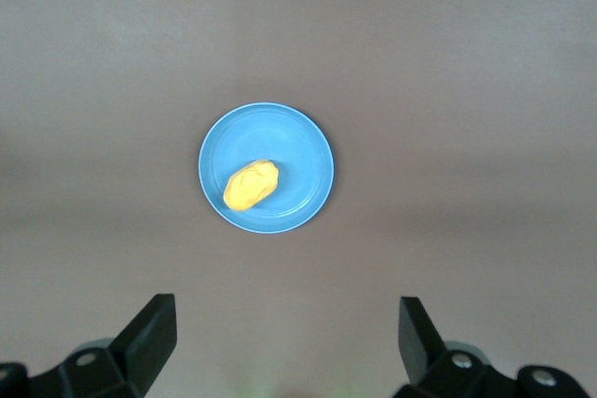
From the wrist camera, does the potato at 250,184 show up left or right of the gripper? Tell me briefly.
Looks like left.
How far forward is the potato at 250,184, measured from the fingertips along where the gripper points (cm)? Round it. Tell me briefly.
About 37cm, forward only.
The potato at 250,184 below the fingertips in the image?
No.
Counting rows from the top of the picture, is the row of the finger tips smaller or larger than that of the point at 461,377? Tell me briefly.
The row number is smaller for the finger tips.
